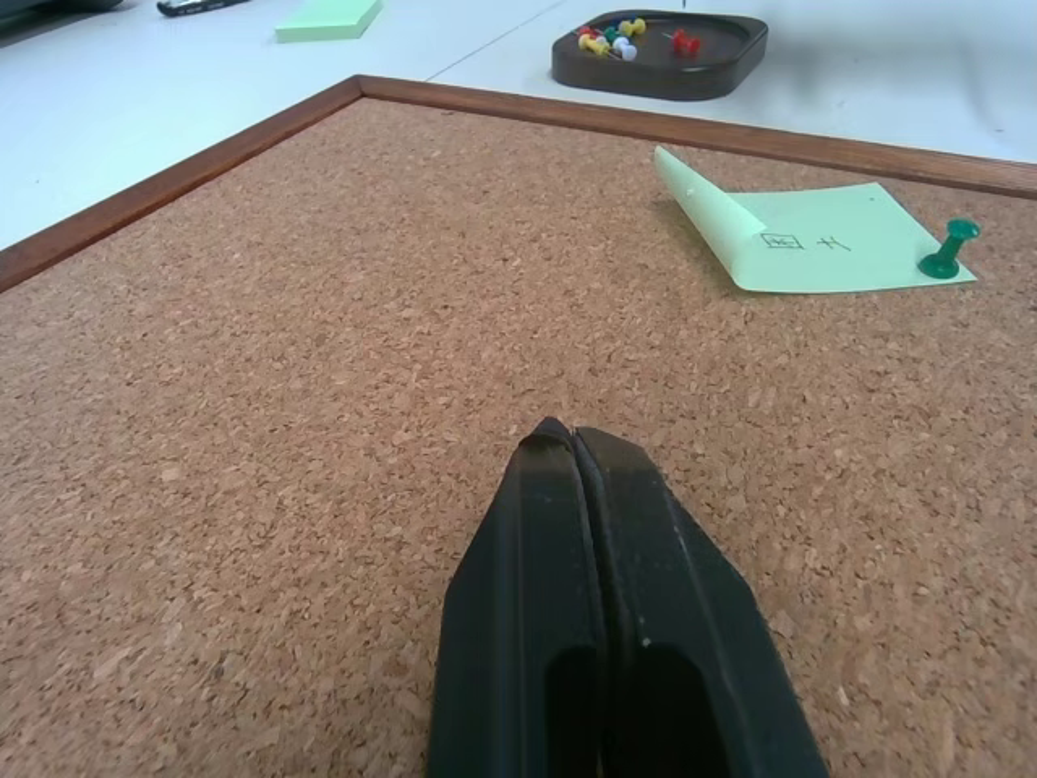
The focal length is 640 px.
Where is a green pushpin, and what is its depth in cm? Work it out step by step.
Location: (937, 266)
Edge pixels: (933, 275), (972, 221)
Size in pixels = sqrt((972 - 933)^2 + (275 - 221)^2) = 67 px
Real size ≈ 1.5 cm
Depth = focal length * real size / size in pixels = 640 * 1.5 / 67 = 14.3 cm
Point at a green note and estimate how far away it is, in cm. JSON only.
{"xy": [844, 239], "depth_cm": 16.6}
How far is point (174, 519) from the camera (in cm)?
11.3
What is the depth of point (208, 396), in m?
0.136
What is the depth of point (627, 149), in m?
0.214
